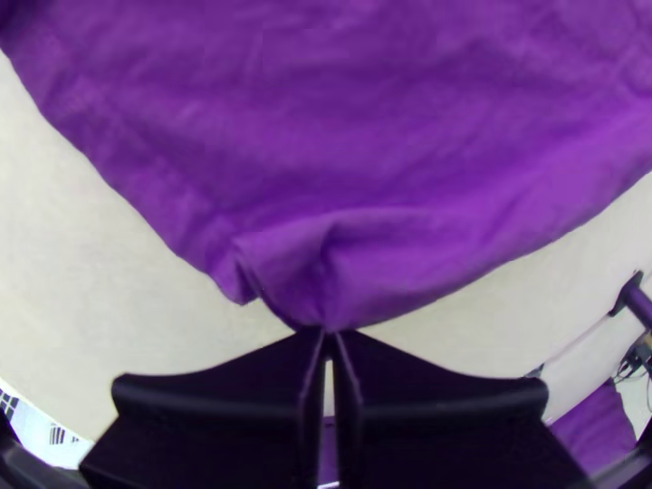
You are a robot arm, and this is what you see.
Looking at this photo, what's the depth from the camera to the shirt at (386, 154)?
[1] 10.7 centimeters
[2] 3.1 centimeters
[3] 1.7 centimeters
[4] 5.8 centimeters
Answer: 1
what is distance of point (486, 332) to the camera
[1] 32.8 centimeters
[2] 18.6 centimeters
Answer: 2
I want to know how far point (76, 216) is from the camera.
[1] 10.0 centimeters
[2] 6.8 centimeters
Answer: 1
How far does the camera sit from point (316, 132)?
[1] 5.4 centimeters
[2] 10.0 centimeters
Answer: 2
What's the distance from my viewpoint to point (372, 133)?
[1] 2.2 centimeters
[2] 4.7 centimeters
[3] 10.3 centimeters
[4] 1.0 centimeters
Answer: 3
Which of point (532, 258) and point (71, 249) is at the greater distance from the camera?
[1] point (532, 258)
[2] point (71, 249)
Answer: 1
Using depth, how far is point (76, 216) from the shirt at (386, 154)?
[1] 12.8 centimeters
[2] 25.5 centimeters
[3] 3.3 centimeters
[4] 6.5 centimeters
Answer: 1
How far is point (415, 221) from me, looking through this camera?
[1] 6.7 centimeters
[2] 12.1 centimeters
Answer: 2
